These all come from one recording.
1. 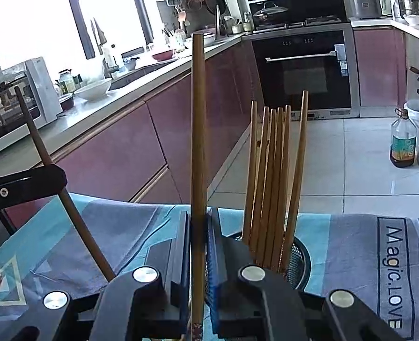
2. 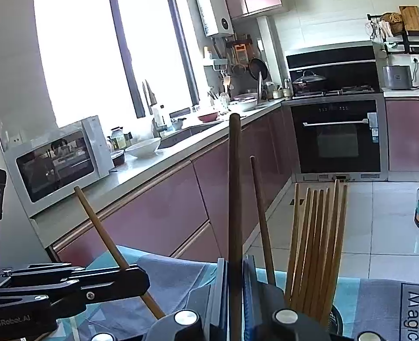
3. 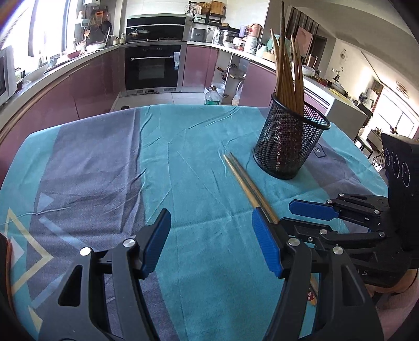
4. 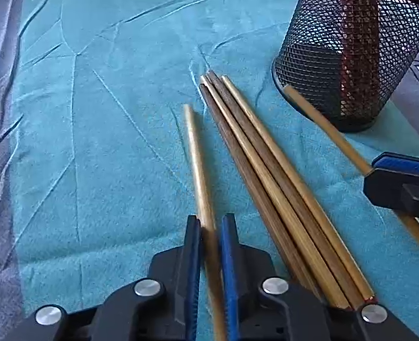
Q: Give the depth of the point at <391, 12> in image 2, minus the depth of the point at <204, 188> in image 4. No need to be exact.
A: 1.6 m
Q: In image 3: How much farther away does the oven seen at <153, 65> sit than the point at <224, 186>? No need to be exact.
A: Roughly 1.5 m
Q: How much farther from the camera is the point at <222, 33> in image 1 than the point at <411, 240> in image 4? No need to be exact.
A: 2.2 m
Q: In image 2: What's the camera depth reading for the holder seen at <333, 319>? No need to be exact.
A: Roughly 0.2 m
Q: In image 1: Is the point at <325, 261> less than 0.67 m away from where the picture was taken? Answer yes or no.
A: Yes
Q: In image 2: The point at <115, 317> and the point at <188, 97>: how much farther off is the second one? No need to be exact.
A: Roughly 2.0 m
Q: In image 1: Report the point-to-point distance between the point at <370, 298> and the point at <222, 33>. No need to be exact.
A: Roughly 2.5 m
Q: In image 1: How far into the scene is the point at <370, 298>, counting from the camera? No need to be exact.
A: Roughly 0.2 m
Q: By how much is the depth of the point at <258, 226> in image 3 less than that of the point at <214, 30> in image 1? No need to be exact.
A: 2.2 m
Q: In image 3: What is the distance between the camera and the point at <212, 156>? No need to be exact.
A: Roughly 0.2 m
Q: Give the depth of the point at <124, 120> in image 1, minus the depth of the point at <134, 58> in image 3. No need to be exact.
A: -0.5 m
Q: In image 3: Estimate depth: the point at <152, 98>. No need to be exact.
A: Roughly 1.9 m
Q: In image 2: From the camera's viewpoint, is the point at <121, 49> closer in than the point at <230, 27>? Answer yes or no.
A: Yes
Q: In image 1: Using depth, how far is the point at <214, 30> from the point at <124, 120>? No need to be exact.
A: Roughly 1.7 m
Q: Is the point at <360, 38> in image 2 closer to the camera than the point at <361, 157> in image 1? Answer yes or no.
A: No
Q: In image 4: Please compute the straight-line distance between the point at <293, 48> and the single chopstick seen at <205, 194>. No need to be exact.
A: Roughly 0.1 m
